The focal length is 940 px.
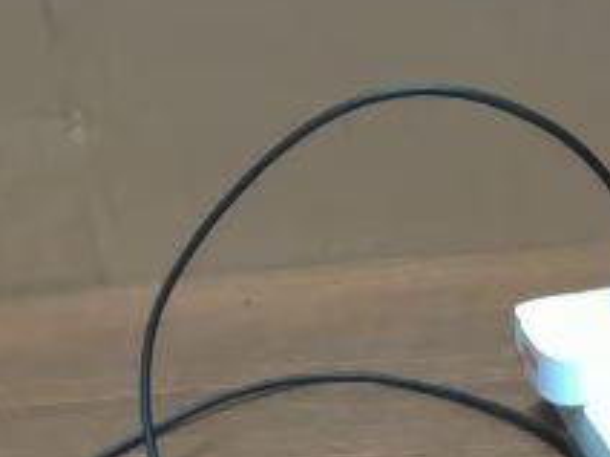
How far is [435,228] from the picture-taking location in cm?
62.7

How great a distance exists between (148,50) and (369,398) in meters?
0.26

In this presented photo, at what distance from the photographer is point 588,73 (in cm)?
58.4

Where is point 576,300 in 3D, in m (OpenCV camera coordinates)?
(0.123, 0.033, 0.429)

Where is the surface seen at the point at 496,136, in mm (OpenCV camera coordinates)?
(120, -57, 602)

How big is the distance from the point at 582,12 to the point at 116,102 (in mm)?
291

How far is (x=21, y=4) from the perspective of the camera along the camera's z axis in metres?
0.58

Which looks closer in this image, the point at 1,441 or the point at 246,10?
the point at 1,441

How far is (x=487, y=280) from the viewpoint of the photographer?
589 millimetres

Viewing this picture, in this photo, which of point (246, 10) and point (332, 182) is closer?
point (246, 10)

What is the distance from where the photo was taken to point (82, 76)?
59.8 cm

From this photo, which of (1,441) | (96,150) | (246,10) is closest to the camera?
(1,441)

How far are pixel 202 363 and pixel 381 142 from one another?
0.614 feet

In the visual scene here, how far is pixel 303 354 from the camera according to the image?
0.53 meters

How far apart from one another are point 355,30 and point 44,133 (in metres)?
0.21

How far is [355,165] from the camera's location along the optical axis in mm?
613

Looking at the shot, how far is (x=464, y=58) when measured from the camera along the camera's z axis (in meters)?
0.58

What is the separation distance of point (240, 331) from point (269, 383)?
0.07 metres

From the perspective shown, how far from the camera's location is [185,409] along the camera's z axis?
1.565 ft

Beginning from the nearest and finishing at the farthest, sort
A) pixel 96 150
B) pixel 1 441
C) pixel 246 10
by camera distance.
pixel 1 441
pixel 246 10
pixel 96 150

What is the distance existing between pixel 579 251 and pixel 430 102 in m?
0.14

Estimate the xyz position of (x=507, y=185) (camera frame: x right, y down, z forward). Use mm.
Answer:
(130, -27, 614)
